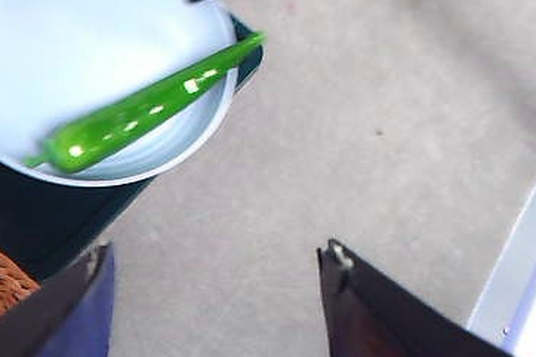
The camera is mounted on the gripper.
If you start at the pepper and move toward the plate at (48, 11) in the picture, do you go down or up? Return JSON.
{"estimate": "up"}
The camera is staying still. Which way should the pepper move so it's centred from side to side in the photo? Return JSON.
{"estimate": "right"}
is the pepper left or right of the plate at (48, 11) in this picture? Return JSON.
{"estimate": "right"}
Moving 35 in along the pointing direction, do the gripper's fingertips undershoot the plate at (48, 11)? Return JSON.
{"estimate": false}
